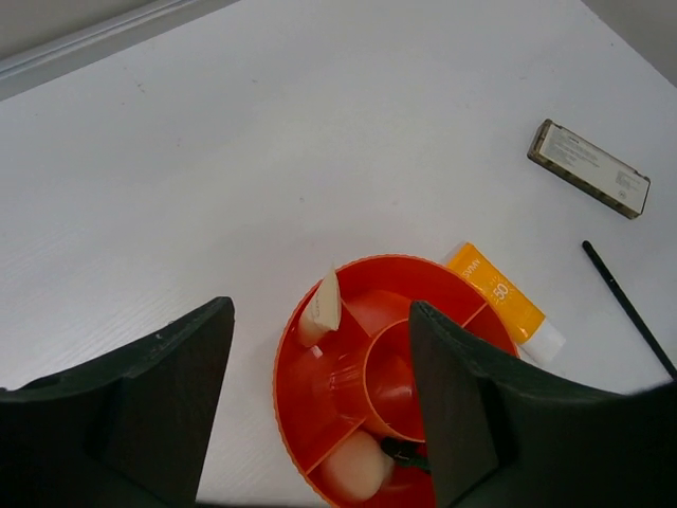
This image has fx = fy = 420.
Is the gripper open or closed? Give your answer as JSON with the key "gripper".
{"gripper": "open"}
What is the depth value of the spot at pixel (x=464, y=201), in centimeters? Tell me briefly.
Close to 39.0 cm.
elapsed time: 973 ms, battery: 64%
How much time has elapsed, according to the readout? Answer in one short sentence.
The elapsed time is 973 ms.
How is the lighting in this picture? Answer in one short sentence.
The lighting is rather dim and grey, but the objects can still be seen.
Compute the depth difference, the spot at pixel (x=333, y=460) minus the point at (x=321, y=307). Measure in centimeters. Tell me briefly.
3.9 cm.
Depth of the spot at pixel (x=284, y=301) minus depth of the point at (x=353, y=466), in centimeters? Tell me briefly.
10.1 cm farther.
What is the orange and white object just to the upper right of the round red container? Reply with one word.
Tube
